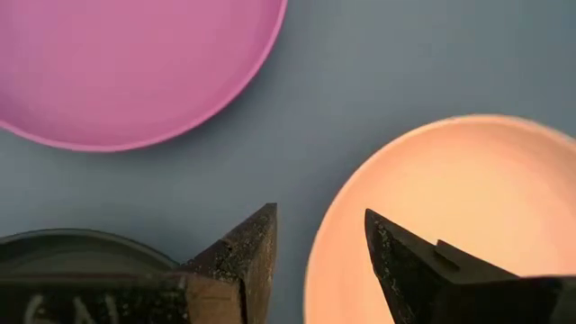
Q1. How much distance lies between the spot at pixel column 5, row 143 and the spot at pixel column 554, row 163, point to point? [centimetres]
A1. About 33 cm.

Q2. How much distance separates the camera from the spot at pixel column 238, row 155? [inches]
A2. About 7 in from the camera.

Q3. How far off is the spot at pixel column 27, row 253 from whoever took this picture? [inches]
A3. I'd estimate 6 in.

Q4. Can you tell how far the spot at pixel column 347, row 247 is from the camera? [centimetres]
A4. Looks like 18 cm.

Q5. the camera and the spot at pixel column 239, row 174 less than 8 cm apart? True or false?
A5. false

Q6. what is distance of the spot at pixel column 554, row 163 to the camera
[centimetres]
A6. 17 cm from the camera.

